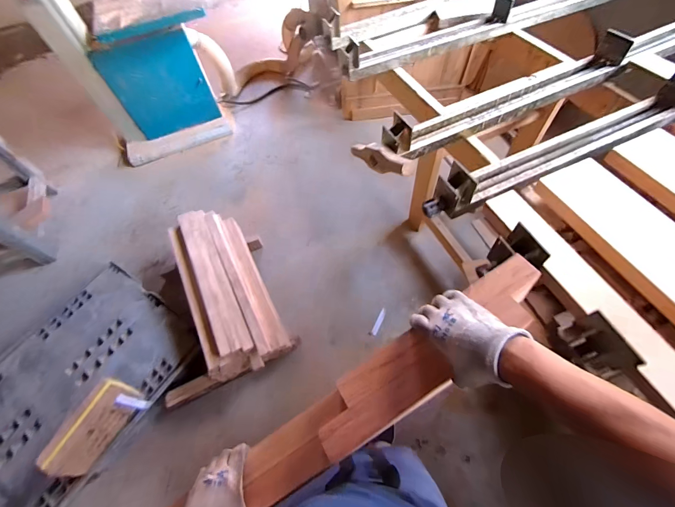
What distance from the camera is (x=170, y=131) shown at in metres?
2.15

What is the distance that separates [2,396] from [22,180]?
55.23 inches

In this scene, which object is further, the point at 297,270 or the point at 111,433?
the point at 297,270

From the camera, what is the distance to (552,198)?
0.82m

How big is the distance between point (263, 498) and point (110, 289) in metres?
1.54

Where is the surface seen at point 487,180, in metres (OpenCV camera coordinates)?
(0.455, -0.220, 0.909)

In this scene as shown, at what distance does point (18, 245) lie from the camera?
1.71m

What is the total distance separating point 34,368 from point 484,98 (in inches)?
89.92

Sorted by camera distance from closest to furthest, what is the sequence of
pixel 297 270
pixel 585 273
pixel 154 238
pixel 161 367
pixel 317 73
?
1. pixel 585 273
2. pixel 161 367
3. pixel 297 270
4. pixel 154 238
5. pixel 317 73

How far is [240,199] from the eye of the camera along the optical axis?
1.99m

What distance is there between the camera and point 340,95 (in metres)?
2.06

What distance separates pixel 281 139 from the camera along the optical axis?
6.987 feet

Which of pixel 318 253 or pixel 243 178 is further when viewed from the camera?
pixel 243 178

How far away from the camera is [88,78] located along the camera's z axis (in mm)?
1828

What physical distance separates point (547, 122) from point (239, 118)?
197.1 cm

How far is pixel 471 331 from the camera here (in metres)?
0.41

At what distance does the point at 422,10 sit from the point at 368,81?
1.843 feet

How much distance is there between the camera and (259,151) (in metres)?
2.14

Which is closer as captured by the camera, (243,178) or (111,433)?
(111,433)

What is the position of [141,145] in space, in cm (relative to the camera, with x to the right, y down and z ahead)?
(-138.2, -76.2, 211.8)

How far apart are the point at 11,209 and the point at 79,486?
73.56 inches

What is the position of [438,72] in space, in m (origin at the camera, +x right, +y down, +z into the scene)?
(0.643, -1.155, 1.911)

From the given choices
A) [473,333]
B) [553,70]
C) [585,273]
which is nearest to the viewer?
[473,333]
